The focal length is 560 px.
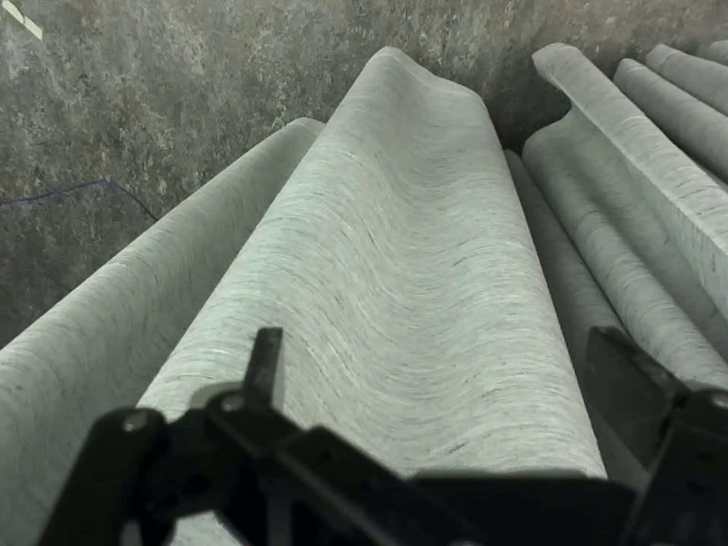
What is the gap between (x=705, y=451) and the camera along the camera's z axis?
0.096 m

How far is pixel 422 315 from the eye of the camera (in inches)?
19.03

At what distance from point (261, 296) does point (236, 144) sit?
1.159 meters

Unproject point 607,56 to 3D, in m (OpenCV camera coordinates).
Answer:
(0.523, -0.468, 1.245)

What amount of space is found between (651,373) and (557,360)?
0.271 metres

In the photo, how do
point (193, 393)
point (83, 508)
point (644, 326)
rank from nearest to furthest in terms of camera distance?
point (83, 508) < point (193, 393) < point (644, 326)

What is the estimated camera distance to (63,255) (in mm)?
1660

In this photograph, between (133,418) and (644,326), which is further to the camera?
(644,326)

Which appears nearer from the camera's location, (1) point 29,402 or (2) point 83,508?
(2) point 83,508

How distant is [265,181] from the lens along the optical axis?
83.6 cm

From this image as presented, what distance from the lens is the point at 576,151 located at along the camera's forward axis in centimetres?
98.3

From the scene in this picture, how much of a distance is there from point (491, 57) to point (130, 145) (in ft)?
3.116

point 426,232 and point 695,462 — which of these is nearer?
point 695,462

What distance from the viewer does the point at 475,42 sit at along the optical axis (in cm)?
126.3

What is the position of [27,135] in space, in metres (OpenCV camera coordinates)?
(-0.940, -0.385, 1.496)

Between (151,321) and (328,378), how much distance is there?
0.666 feet

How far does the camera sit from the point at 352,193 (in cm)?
54.1

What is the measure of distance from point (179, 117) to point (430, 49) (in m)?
0.653

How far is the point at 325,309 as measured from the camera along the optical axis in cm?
39.2

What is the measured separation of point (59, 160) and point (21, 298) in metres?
0.539

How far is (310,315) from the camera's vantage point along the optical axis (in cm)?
37.3

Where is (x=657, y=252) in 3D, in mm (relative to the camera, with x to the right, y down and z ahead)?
(336, -23, 667)

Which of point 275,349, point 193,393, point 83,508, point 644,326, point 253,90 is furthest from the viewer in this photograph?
point 253,90
